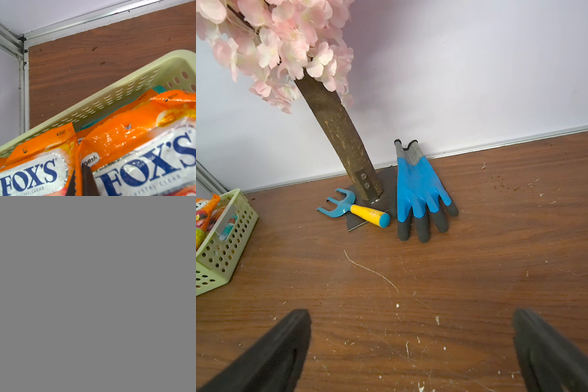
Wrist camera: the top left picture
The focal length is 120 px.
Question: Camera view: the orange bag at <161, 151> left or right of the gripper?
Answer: right

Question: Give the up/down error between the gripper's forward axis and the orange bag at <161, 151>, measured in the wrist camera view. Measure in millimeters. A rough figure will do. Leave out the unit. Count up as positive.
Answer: 20

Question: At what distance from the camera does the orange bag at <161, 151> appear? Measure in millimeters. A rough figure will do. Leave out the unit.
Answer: 83

